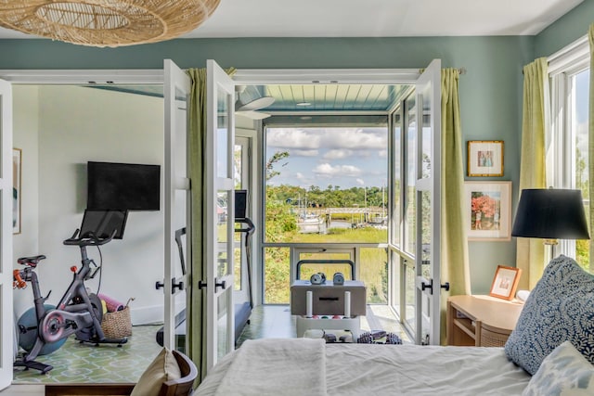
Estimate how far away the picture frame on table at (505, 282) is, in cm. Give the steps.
Endpoints: (509, 266), (501, 298)
Actual size ≈ 22.4 cm
Size in the image = √((509 - 501)² + (298 - 266)²) = 33 px
Focal length ≈ 420 px
Distance = focal length · actual size / size in the image = 420 · 22.4 / 33 = 285.1 cm
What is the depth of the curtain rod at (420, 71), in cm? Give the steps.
Endpoints: (418, 71), (466, 71)
Actual size ≈ 34.6 cm
Size in the image = 466 - 418 = 48 px
Distance = focal length · actual size / size in the image = 420 · 34.6 / 48 = 302.8 cm
